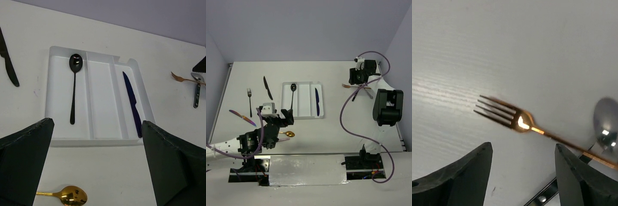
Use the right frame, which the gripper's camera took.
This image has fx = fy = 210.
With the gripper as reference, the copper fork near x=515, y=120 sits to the left.
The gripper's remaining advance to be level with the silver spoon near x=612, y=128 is 4.8 cm.
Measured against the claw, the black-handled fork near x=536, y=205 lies right.
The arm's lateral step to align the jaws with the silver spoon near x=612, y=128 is 8.8 cm to the right.
